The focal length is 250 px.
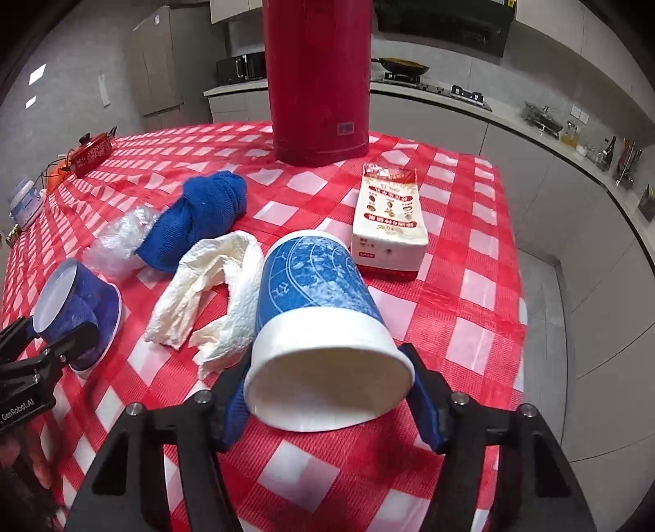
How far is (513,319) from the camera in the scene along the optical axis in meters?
0.150

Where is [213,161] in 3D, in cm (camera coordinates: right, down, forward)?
(-16.8, -17.4, 30.6)

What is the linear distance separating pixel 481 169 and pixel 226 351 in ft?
1.271

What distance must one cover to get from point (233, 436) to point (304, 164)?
0.282 metres

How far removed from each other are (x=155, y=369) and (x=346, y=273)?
141 mm

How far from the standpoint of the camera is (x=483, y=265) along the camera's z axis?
0.182m

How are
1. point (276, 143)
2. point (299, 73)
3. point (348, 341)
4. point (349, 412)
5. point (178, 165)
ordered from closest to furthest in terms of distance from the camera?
point (348, 341) < point (349, 412) < point (299, 73) < point (276, 143) < point (178, 165)

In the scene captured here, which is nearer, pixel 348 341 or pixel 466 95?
pixel 348 341

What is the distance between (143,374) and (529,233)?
1.883m

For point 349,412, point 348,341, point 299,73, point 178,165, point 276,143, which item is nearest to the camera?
point 348,341

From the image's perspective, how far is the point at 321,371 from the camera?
0.304 feet

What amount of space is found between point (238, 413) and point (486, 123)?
151.2 centimetres

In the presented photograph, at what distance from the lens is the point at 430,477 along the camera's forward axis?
3.70 inches

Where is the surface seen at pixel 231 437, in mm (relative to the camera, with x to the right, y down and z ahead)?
(-33, 53, 69)

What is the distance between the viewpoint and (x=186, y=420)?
0.062 m

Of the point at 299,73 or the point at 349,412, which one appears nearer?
the point at 349,412

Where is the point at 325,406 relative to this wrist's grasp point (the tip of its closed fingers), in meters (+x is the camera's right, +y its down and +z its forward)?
(-0.003, 0.022, -0.022)

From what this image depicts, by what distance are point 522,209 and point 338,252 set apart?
5.427 feet

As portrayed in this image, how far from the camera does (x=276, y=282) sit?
0.108 m

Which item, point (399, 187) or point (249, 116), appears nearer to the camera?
point (399, 187)

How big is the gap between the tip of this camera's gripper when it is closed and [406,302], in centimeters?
6.3

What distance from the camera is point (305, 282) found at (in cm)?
10.2

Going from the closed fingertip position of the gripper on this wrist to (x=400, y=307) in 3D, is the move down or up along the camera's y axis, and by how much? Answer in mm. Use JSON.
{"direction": "up", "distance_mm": 20}

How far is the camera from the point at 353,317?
0.089 meters

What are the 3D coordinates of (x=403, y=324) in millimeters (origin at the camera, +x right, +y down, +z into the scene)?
(46, 27, 151)

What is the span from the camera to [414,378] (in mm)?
90

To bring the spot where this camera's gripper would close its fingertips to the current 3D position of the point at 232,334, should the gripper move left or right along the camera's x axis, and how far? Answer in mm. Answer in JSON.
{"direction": "left", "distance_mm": 52}
